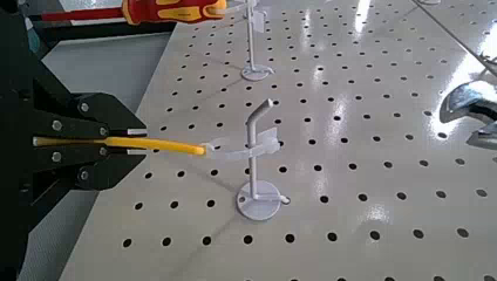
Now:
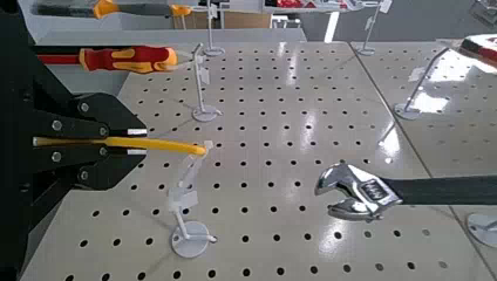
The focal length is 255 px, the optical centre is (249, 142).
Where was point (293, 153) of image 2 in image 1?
[365, 107]
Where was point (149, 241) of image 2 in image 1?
[211, 203]
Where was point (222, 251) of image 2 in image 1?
[298, 213]
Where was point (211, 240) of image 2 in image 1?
[283, 201]
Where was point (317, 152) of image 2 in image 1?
[393, 105]
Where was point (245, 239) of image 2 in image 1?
[324, 199]
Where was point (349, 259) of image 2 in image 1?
[464, 223]
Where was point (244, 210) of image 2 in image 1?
[317, 168]
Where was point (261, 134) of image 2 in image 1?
[323, 89]
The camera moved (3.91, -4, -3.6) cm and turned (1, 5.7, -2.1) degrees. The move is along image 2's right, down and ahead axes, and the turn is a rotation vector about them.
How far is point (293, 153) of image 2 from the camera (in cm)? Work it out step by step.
In image 1: (365, 107)
Lens distortion: small
Corrected for the turn = (365, 107) rotated by (-1, -5.7, 2.1) degrees = (336, 116)
Shift in x = 336 - 293 = 43 px
Pixels from centre = 336 - 249 = 87 px
Depth = (focal length * move right - pixels from centre * move ahead) / shift = (255 * 3.91 - 87 * (-3.6)) / 43 = (997.05 - (-313.2)) / 43 = 1310.25 / 43 = 30.5 cm
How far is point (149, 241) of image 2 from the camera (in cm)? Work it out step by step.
In image 1: (211, 203)
Lens distortion: small
Corrected for the turn = (211, 203) rotated by (-1, -5.7, 2.1) degrees = (182, 207)
Shift in y = 207 - 241 = -34 px
Pixels from centre = 207 - 142 = 65 px
Depth = (focal length * move down - pixels from centre * move ahead) / shift = (255 * (-4) - 65 * (-3.6)) / (-34) = (-1020 - (-234)) / (-34) = -786 / (-34) = 23.1 cm
